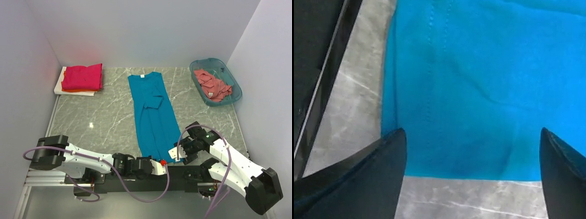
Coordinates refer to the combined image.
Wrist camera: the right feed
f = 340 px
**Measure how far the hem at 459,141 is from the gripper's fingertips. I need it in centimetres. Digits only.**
2.7

